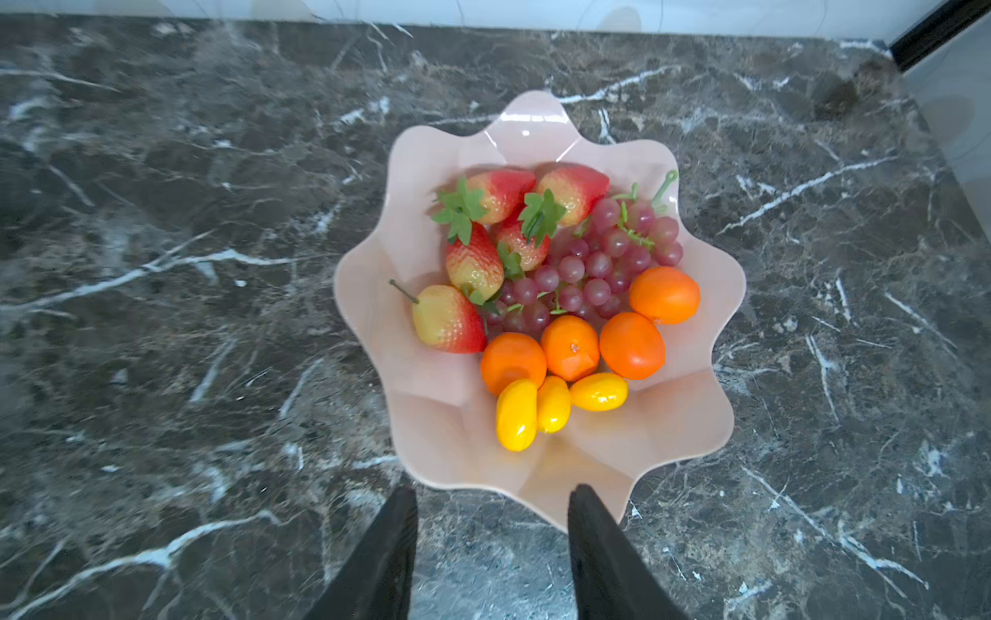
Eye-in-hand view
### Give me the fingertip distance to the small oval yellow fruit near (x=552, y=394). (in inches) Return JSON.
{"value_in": 5.2}

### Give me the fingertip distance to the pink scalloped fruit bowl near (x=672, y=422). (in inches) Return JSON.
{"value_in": 6.7}

